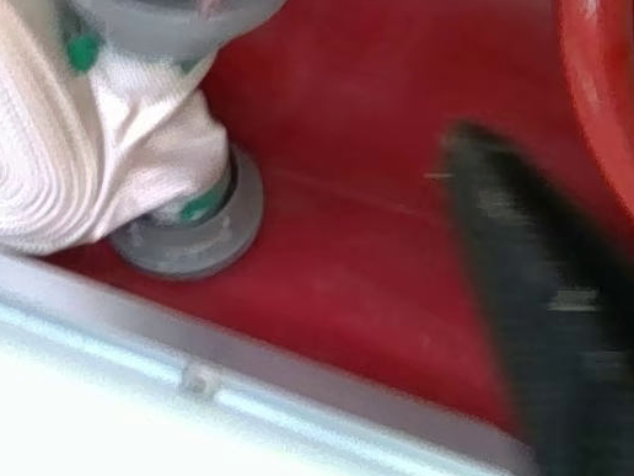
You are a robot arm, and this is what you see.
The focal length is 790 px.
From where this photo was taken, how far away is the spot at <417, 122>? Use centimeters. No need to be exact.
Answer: 49
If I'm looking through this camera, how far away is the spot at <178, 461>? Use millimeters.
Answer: 445
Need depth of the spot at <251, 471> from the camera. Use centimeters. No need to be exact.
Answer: 45
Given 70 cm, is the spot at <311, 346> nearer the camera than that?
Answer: yes
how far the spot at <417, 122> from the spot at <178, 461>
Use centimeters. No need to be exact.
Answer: 24
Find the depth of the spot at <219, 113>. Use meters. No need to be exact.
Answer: 0.53
